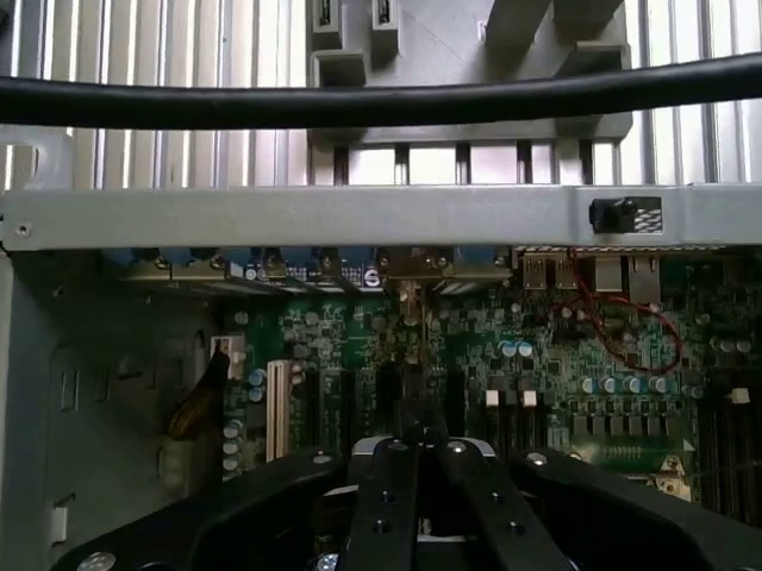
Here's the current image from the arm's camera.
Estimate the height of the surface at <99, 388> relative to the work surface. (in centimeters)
12.4 cm
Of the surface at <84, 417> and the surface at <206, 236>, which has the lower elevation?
the surface at <84, 417>
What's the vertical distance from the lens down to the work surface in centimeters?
29.7 cm
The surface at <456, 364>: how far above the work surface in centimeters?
2.2 cm
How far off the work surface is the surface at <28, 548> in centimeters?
15.4 cm
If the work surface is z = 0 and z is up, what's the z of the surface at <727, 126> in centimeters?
0.0 cm
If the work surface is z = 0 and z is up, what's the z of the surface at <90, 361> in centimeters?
13.0 cm
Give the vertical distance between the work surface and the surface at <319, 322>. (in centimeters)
1.9 cm
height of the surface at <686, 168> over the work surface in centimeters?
0.0 cm
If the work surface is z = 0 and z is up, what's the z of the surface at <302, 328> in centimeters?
1.9 cm
